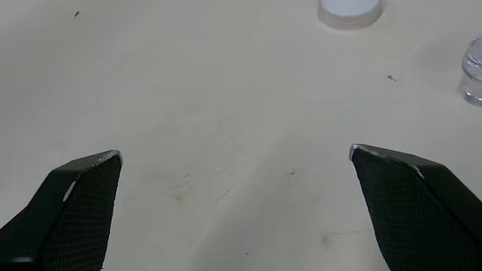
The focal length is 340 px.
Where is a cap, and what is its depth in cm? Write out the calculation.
Location: (349, 3)
Endpoints: (318, 4), (382, 4)
Apparent size = 382 - 318 = 64 px
Actual size ≈ 4.1 cm
Distance = focal length × actual size / apparent size = 340 × 4.1 / 64 = 21.8 cm
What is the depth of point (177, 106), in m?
0.218
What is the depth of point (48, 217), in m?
0.062
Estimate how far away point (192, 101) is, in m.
0.218
